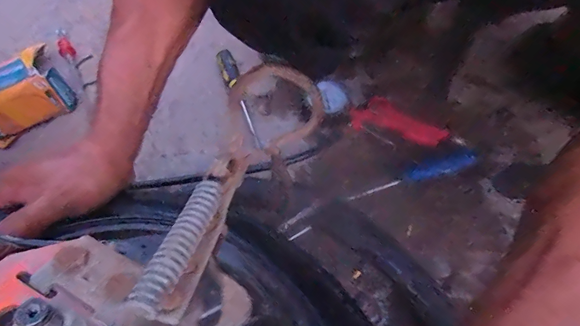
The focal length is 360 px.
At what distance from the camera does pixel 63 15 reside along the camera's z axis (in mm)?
657

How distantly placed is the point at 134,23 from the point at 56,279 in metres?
0.23

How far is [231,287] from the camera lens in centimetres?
16.0

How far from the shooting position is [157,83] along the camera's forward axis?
31.5 cm

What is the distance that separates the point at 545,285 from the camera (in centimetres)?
23.5

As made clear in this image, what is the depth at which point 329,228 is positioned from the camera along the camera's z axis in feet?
1.44

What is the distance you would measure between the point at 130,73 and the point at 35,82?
29.7 cm

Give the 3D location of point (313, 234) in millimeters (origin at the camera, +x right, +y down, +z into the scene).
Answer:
(26, 87, 437)

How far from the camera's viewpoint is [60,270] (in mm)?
157

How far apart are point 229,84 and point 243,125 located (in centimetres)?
7.1

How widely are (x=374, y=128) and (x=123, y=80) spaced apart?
330 mm

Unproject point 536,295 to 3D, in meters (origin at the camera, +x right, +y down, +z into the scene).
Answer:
(0.151, 0.083, 0.233)

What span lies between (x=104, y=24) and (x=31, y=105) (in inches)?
10.03

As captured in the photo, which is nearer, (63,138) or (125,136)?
(125,136)

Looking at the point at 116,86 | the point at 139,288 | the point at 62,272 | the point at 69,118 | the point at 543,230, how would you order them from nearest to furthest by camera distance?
the point at 139,288 < the point at 62,272 < the point at 543,230 < the point at 116,86 < the point at 69,118

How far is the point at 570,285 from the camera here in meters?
0.23

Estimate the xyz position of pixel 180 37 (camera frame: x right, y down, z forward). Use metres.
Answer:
(-0.103, -0.116, 0.324)

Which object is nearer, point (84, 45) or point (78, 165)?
point (78, 165)

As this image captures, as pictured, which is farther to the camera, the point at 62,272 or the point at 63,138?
the point at 63,138

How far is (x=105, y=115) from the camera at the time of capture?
288 mm

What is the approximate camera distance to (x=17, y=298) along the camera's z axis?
0.476 feet

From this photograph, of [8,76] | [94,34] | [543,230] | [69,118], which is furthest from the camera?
[94,34]

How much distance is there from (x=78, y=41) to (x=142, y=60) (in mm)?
432
